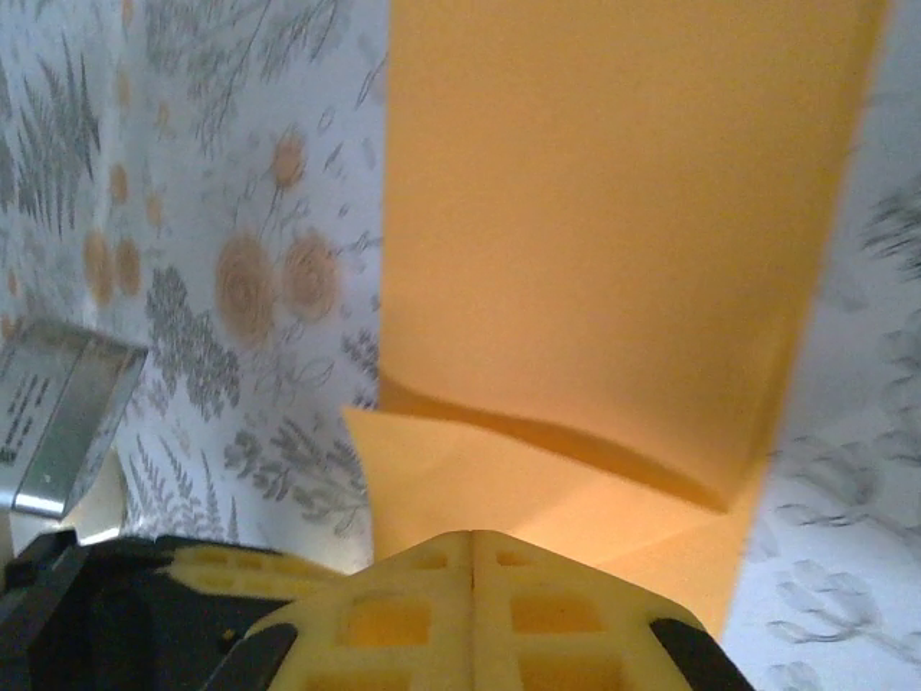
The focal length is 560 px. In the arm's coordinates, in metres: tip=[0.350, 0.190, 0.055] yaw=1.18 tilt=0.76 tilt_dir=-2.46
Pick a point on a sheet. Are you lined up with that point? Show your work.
Sheet: pixel (576, 216)
Where the gripper would land, going straight down: (591, 487)
Error right in the image: about -0.003 m
Error up in the image: about 0.059 m
Image right, in the arm's axes = (cos(yaw), sin(yaw)) = (cos(1.18), sin(1.18)) = (0.381, 0.925)
Image up, in the arm's axes = (-sin(yaw), cos(yaw)) = (-0.925, 0.381)
Move = error right * image right + error up * image up = -0.003 * (0.381, 0.925) + 0.059 * (-0.925, 0.381) = (-0.056, 0.020) m
Goal = tip + move = (0.350, 0.190) + (-0.056, 0.020) = (0.294, 0.210) m
Length of the move = sqrt((-0.056)^2 + 0.020^2) = 0.059 m
Lined up (within 0.02 m)? 0.059 >= 0.02, so no
